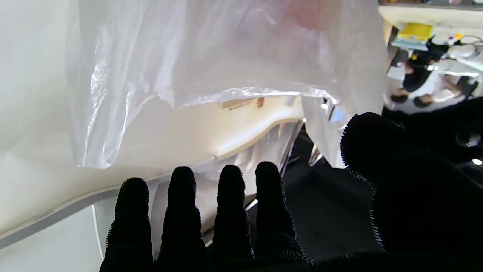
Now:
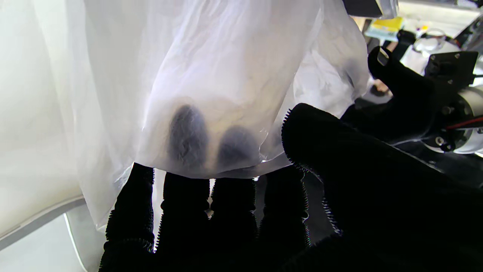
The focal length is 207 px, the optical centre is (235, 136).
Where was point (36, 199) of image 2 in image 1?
[70, 185]
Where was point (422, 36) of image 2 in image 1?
[456, 43]
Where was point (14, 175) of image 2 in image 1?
[54, 158]
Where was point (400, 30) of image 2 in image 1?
[431, 39]
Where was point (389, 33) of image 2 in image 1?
[418, 42]
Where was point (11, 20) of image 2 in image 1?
[63, 17]
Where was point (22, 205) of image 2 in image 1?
[57, 190]
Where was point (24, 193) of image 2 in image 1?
[60, 178]
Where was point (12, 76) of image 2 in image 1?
[60, 66]
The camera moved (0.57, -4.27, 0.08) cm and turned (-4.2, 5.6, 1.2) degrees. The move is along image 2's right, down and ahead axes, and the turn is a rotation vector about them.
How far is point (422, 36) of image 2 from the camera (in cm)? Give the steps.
In image 1: (456, 43)
Lens distortion: too large to triangulate
Depth: about 155.0 cm
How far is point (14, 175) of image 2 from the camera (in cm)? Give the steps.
In image 1: (54, 158)
Lens distortion: small
Without the rotation = (54, 158) rotated by (4.2, -5.6, -1.2) degrees = (17, 148)
Disparity in y = 148 - 175 = -27 px
Pixels from centre = 148 - 136 = 12 px
Depth = (focal length * move down - pixels from centre * move ahead) / disparity = (207 * (-4.27) - 12 * 0.08) / (-27) = (-883.89 - 0.96) / (-27) = -884.85 / (-27) = 32.8 cm
